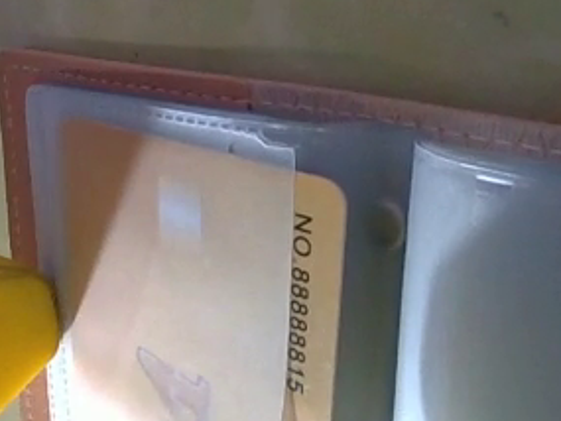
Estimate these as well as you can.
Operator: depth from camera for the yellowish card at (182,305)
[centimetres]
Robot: Depth: 11.3 centimetres.
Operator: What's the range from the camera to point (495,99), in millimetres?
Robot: That's 88 millimetres.
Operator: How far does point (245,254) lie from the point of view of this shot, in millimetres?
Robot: Depth: 103 millimetres.
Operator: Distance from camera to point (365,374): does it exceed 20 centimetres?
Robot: No.
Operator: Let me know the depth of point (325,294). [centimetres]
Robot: Point (325,294) sits about 9.7 centimetres away.
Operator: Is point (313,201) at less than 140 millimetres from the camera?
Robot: Yes.
